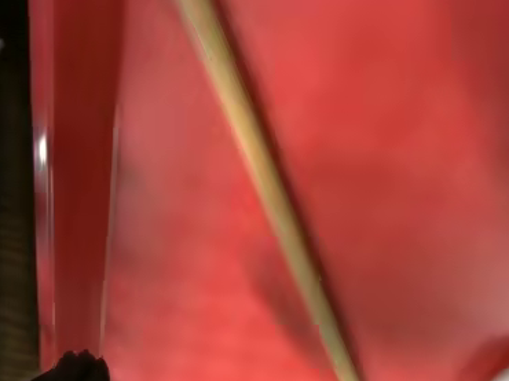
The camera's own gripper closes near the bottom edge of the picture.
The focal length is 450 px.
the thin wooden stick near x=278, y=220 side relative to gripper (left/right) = left
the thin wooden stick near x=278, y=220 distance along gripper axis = 6 cm
